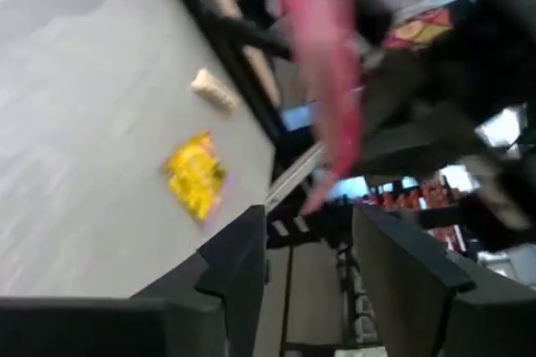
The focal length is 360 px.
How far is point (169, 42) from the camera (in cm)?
38.9
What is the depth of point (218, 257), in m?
0.071
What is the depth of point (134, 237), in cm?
27.5
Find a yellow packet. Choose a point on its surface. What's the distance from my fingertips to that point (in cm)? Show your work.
Where the fingertips would meet: at (307, 224), depth: about 11.0 cm
Yellow packet: at (195, 170), depth: about 36.1 cm
Forward = object depth - fingertip depth = 36.1 - 11.0 = 25.1 cm
Right of the fingertips: about -8.8 cm
Down from the fingertips: about -1.0 cm
Distance = sqrt(forward^2 + right^2 + down^2) = sqrt(25.1^2 + (-8.8)^2 + (-1.0)^2) = 26.6 cm
